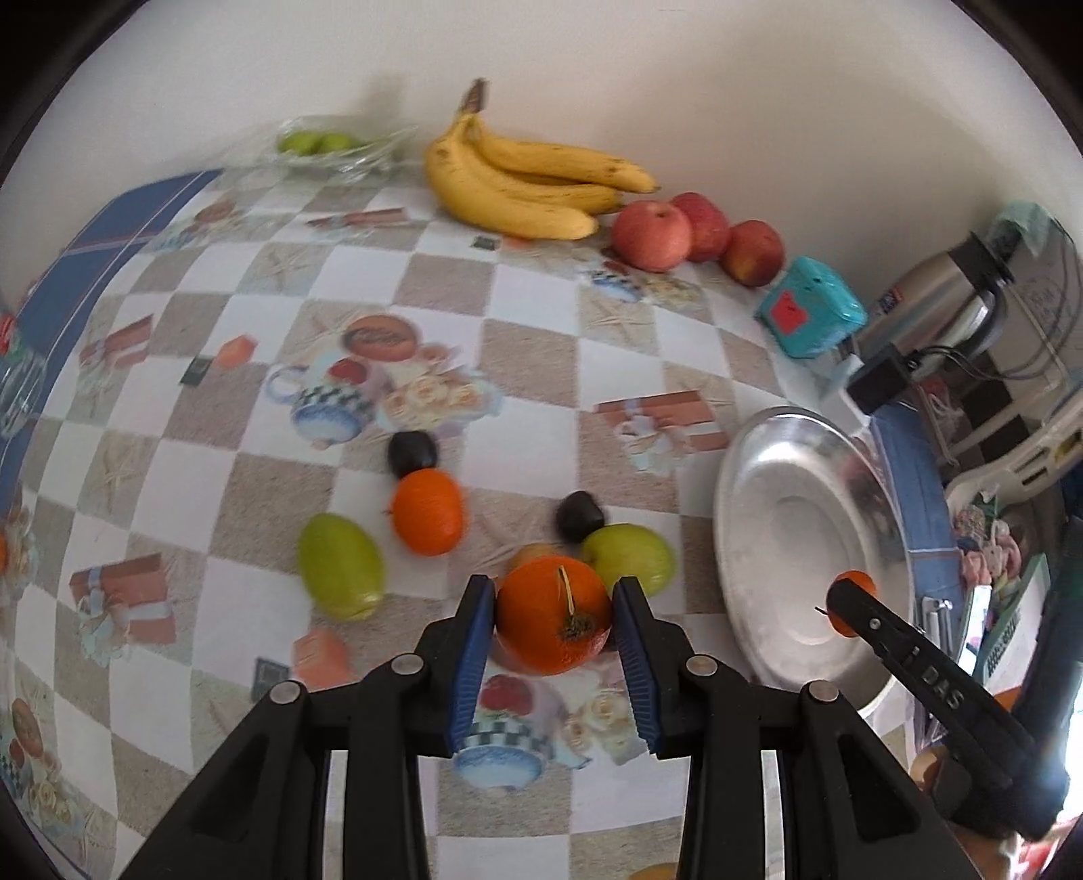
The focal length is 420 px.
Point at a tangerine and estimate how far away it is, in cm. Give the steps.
Pixel: (426, 506)
Edge pixels: (427, 468), (427, 555)
Apparent span = 555 − 468 = 87 px
Actual span ≈ 3.9 cm
Distance = focal length × actual span ÷ apparent span = 420 × 3.9 ÷ 87 = 18.8 cm
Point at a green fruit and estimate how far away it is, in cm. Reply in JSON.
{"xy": [340, 563], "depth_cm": 15.4}
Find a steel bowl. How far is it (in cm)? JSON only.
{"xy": [803, 512], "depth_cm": 28.1}
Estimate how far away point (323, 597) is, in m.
0.150
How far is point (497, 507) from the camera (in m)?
0.218
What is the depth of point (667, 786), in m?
0.174
